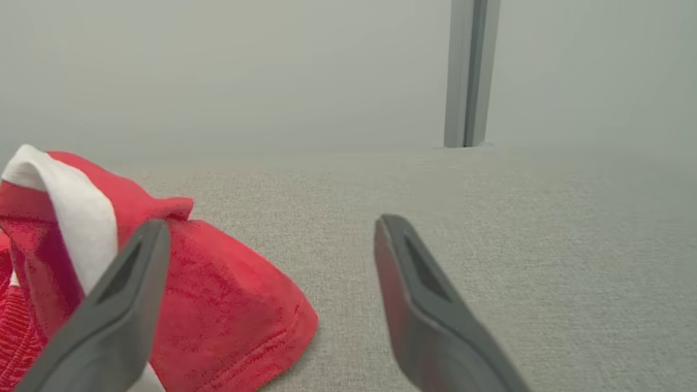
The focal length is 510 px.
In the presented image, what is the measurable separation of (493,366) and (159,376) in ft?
0.560

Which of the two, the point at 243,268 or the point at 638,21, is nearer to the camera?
the point at 243,268

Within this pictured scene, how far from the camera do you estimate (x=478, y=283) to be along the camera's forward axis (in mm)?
321

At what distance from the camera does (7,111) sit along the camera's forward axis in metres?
0.764

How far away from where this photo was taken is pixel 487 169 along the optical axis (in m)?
0.474

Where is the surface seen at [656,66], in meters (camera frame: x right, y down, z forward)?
(0.438, -0.187, 0.803)

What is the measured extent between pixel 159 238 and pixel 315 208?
1.011 feet

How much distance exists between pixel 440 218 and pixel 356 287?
0.103 metres

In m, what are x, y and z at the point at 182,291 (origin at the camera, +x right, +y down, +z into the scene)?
(-0.069, 0.040, 0.206)

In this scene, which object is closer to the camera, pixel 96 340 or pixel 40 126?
pixel 96 340

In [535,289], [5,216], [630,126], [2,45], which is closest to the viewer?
[5,216]

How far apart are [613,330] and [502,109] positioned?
578mm

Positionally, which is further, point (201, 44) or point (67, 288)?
point (201, 44)

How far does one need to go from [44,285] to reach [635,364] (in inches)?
10.78

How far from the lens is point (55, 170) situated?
166 mm

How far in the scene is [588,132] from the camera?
844 millimetres

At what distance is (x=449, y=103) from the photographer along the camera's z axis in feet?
2.668

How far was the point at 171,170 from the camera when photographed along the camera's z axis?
1.595ft

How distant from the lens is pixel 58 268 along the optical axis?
17.8 centimetres

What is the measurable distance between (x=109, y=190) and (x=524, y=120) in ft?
2.468

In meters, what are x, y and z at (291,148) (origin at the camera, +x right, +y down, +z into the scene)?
(-0.093, -0.077, 0.819)

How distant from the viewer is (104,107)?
0.775m

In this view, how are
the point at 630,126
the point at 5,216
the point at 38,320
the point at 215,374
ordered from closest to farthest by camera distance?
the point at 5,216 → the point at 38,320 → the point at 215,374 → the point at 630,126
